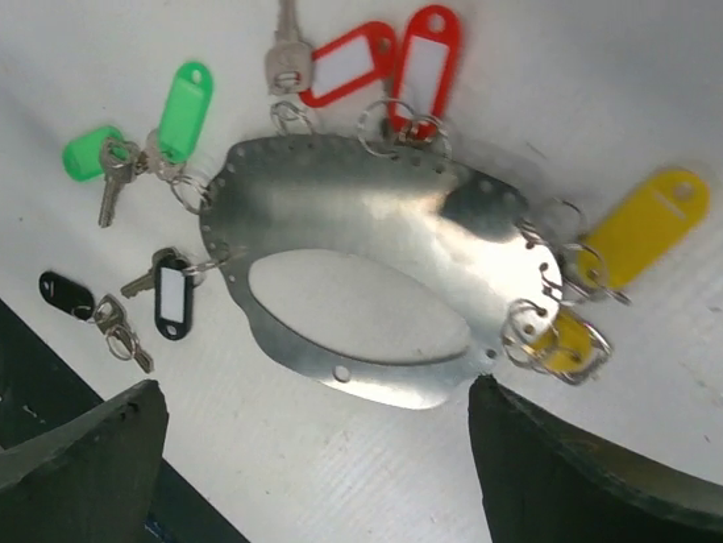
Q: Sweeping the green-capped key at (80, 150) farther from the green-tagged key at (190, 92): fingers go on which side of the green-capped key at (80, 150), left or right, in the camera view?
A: right
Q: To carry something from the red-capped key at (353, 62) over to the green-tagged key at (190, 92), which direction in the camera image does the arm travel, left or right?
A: left
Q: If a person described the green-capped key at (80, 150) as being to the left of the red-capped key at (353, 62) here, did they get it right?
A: yes
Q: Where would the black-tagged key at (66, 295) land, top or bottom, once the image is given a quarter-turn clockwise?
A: top
